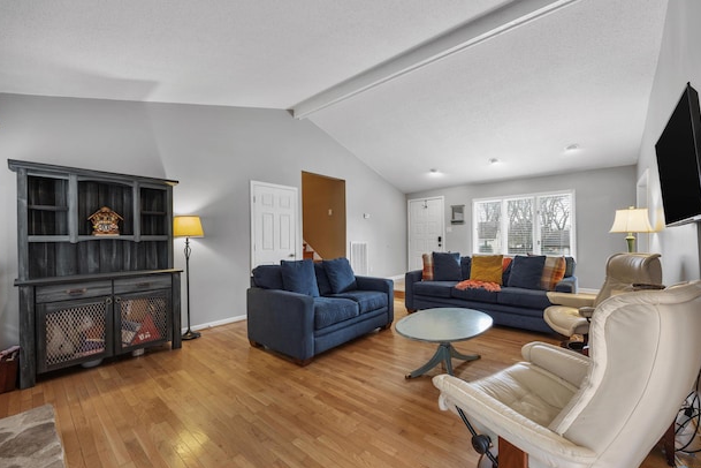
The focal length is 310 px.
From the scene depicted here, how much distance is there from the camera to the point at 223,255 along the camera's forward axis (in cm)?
431

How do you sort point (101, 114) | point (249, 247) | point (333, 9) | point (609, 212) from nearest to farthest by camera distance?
point (333, 9) → point (101, 114) → point (249, 247) → point (609, 212)

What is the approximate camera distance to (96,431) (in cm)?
191

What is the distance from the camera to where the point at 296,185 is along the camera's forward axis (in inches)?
206

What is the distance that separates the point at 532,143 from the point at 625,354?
5.10 m

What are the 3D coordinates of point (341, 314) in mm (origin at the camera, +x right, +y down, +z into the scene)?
(-89, 804, 3106)

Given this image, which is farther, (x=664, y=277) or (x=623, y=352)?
(x=664, y=277)

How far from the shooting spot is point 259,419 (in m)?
1.99

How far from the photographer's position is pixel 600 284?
5.59 m

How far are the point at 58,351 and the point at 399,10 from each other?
4.05 m

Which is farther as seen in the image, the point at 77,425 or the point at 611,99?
the point at 611,99

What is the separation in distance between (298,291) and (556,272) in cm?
307

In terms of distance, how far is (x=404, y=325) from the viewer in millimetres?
2563

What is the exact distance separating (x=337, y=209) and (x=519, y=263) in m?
3.54

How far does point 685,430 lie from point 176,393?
3303 millimetres

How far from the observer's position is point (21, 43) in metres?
2.24

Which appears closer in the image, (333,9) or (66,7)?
(66,7)

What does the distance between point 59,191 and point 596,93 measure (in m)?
5.92

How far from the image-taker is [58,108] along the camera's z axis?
3133 millimetres

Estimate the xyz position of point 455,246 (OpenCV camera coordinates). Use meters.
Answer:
(2.50, 0.29, 7.33)

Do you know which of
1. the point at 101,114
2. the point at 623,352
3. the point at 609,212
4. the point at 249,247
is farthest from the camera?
the point at 609,212

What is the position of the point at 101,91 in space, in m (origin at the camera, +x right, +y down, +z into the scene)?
(-2.51, -1.44, 3.20)

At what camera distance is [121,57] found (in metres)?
2.62
